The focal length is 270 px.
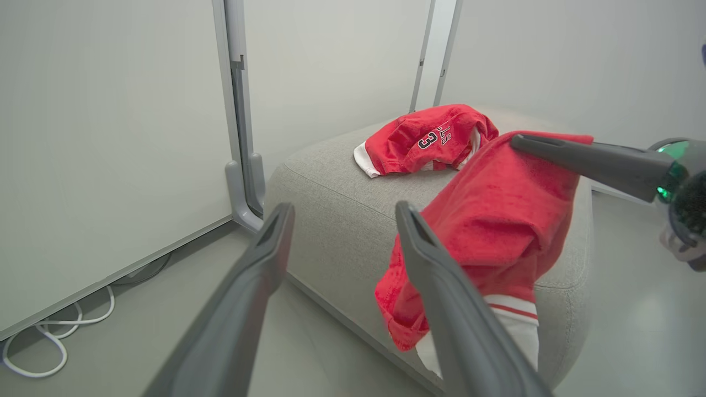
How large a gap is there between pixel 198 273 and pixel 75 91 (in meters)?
0.470

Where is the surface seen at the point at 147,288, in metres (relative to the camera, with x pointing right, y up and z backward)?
(-0.500, -0.240, -0.636)

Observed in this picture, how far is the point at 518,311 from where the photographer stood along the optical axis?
0.195 meters

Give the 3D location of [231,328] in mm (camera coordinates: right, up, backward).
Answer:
(-28, -32, -60)

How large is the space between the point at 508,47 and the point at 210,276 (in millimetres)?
1410

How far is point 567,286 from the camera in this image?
11.96 inches

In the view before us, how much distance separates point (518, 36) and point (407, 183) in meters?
1.098

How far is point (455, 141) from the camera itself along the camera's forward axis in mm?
436

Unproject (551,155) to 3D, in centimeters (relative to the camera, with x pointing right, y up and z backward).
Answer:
(12.3, 2.1, -16.4)

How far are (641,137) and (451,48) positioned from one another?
857 millimetres

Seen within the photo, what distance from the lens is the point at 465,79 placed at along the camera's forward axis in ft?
4.300

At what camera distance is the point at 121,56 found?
45.7 cm

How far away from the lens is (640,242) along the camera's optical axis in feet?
3.058

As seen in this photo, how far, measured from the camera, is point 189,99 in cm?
58.0

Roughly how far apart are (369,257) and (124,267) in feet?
1.870

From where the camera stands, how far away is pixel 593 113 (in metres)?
1.032

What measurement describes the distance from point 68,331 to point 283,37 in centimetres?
83.6

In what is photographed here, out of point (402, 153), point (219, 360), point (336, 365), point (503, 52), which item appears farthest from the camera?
point (503, 52)

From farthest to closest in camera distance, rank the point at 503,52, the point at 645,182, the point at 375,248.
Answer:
the point at 503,52
the point at 375,248
the point at 645,182

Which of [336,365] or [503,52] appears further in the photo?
[503,52]

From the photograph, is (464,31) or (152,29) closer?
(152,29)

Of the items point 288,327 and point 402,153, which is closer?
point 402,153

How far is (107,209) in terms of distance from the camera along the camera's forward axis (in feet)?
1.709
